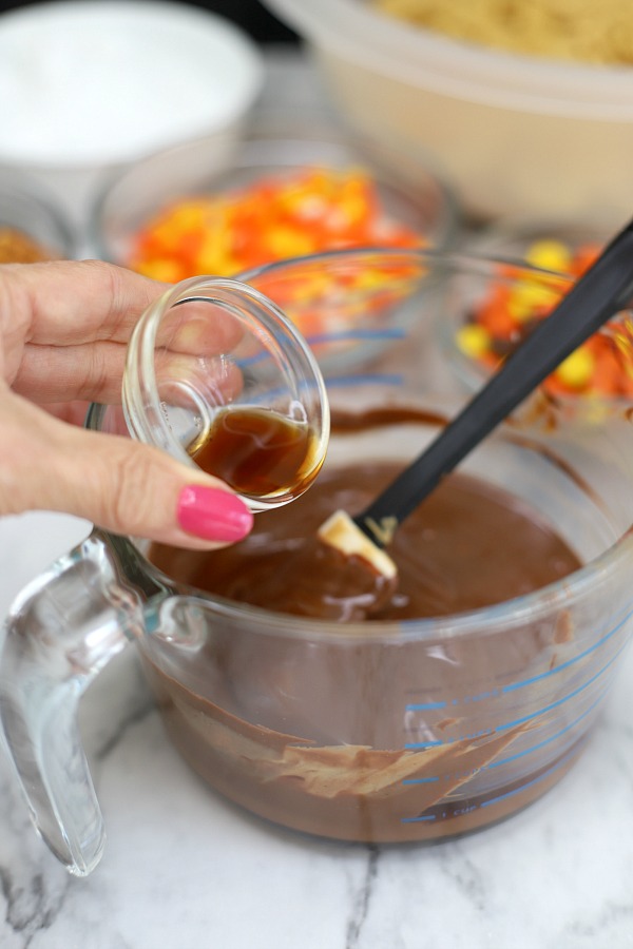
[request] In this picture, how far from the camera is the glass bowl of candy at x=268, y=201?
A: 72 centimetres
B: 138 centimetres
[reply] A: 72 centimetres
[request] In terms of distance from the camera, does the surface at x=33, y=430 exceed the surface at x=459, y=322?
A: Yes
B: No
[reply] B: No
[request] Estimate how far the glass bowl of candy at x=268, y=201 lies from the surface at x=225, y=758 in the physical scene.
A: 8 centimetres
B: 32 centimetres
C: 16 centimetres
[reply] B: 32 centimetres
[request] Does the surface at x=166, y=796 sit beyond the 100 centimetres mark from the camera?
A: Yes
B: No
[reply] B: No
